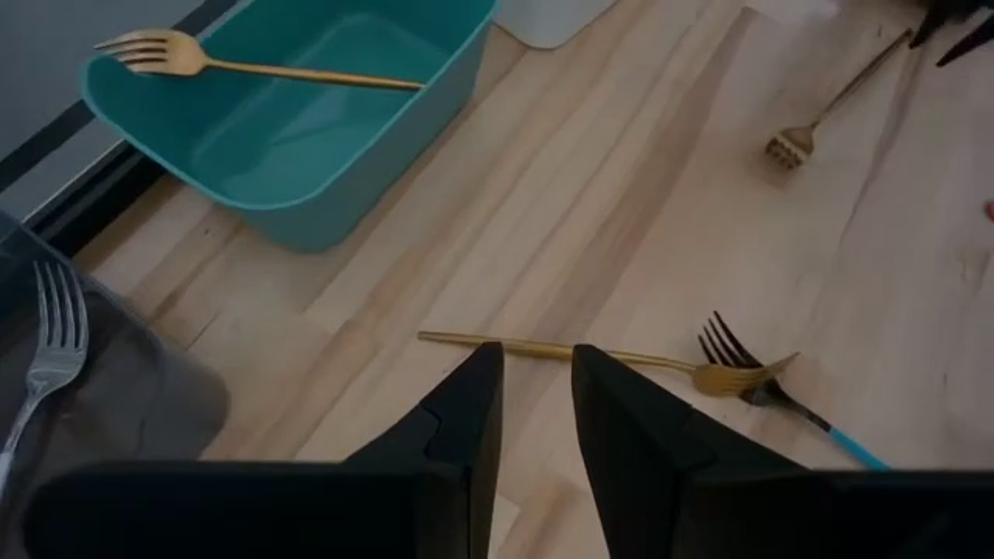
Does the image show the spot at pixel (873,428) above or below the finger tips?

below

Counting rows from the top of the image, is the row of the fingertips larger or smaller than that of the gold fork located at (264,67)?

larger

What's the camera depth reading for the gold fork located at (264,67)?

~11.9 in

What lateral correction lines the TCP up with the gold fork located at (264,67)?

left by 6.1 in

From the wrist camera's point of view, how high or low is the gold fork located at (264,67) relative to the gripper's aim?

up by 3.0 in

